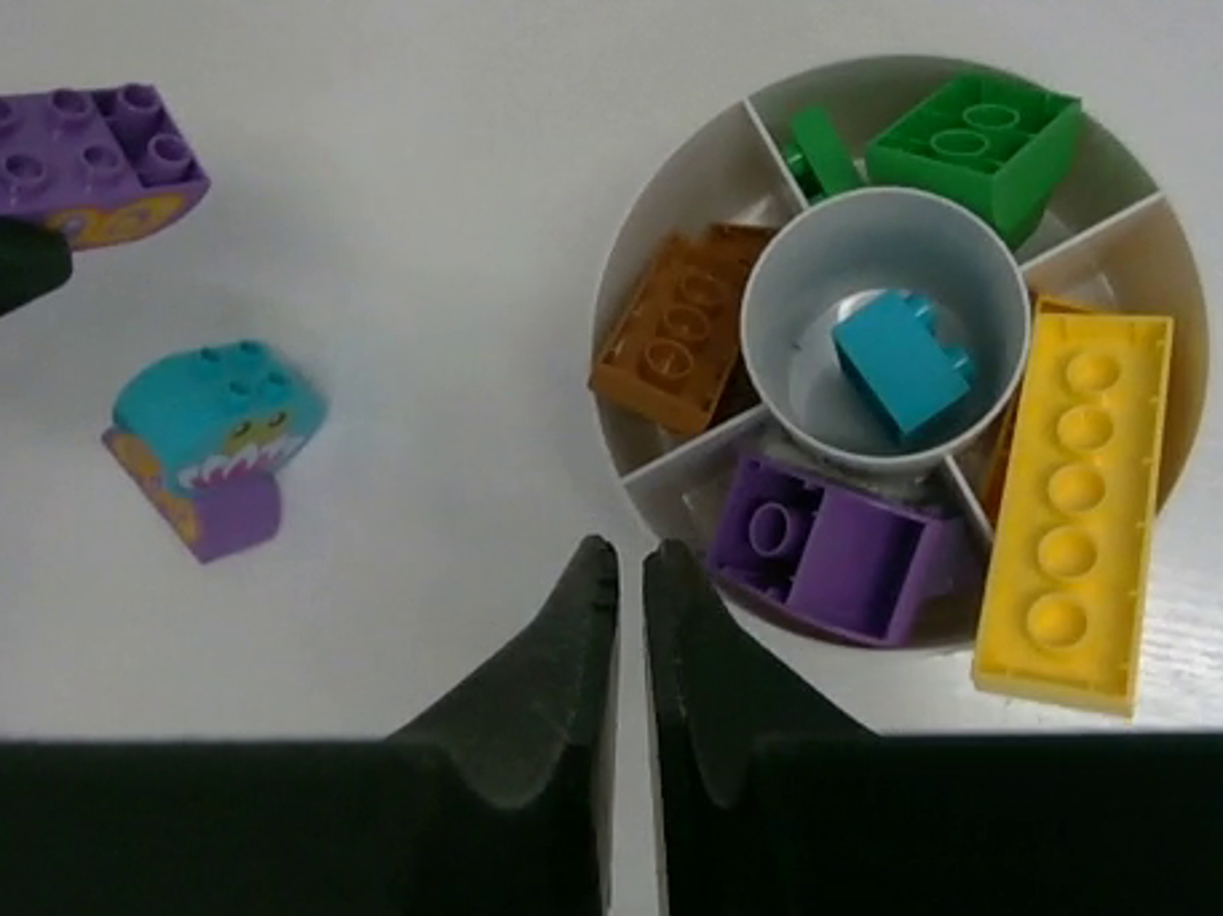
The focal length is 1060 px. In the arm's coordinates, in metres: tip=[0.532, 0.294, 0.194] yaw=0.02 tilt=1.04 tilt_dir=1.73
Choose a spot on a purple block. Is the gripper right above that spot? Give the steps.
Purple block: at (833, 547)
Going straight down, the gripper lands at: (767, 570)
Offset right in the image ≈ 0.026 m
Offset up in the image ≈ 0.003 m
Image right, in the arm's axes = (cos(yaw), sin(yaw)) = (cos(0.02), sin(0.02)) = (1.000, 0.020)
Image up, in the arm's axes = (-sin(yaw), cos(yaw)) = (-0.020, 1.000)
Move = offset right · image right + offset up · image up = 0.026 · (1.000, 0.020) + 0.003 · (-0.020, 1.000) = (0.026, 0.004) m
Target = tip + move = (0.532, 0.294) + (0.026, 0.004) = (0.558, 0.298) m
Distance to move = √(0.026² + 0.004²) = 0.026 m
Lined up (within 0.02 m)? 0.026 ≥ 0.02, so no
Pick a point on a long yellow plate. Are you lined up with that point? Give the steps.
Long yellow plate: at (1079, 507)
Going straight down, the gripper lands at: (767, 570)
Offset right in the image ≈ 0.079 m
Offset up in the image ≈ 0.011 m
Image right, in the arm's axes = (cos(yaw), sin(yaw)) = (cos(0.02), sin(0.02)) = (1.000, 0.020)
Image up, in the arm's axes = (-sin(yaw), cos(yaw)) = (-0.020, 1.000)
Move = offset right · image right + offset up · image up = 0.079 · (1.000, 0.020) + 0.011 · (-0.020, 1.000) = (0.079, 0.013) m
Target = tip + move = (0.532, 0.294) + (0.079, 0.013) = (0.611, 0.307) m
Distance to move = √(0.079² + 0.013²) = 0.080 m
Lined up (within 0.02 m)? 0.080 ≥ 0.02, so no
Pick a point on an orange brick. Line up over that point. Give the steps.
Orange brick: at (686, 320)
Going straight down, the gripper lands at: (767, 570)
Offset right in the image ≈ -0.009 m
Offset up in the image ≈ 0.061 m
Image right, in the arm's axes = (cos(yaw), sin(yaw)) = (cos(0.02), sin(0.02)) = (1.000, 0.020)
Image up, in the arm's axes = (-sin(yaw), cos(yaw)) = (-0.020, 1.000)
Move = offset right · image right + offset up · image up = -0.009 · (1.000, 0.020) + 0.061 · (-0.020, 1.000) = (-0.010, 0.061) m
Target = tip + move = (0.532, 0.294) + (-0.010, 0.061) = (0.522, 0.355) m
Distance to move = √((-0.010)² + 0.061²) = 0.062 m
Lined up before moving (within 0.02 m)? 0.062 ≥ 0.02, so no
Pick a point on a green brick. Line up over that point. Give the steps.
Green brick: at (972, 143)
Going straight down, the gripper lands at: (767, 570)
Offset right in the image ≈ 0.062 m
Offset up in the image ≈ 0.097 m
Image right, in the arm's axes = (cos(yaw), sin(yaw)) = (cos(0.02), sin(0.02)) = (1.000, 0.020)
Image up, in the arm's axes = (-sin(yaw), cos(yaw)) = (-0.020, 1.000)
Move = offset right · image right + offset up · image up = 0.062 · (1.000, 0.020) + 0.097 · (-0.020, 1.000) = (0.060, 0.098) m
Target = tip + move = (0.532, 0.294) + (0.060, 0.098) = (0.592, 0.392) m
Distance to move = √(0.060² + 0.098²) = 0.115 m
Lined up before moving (within 0.02 m)? 0.115 ≥ 0.02, so no
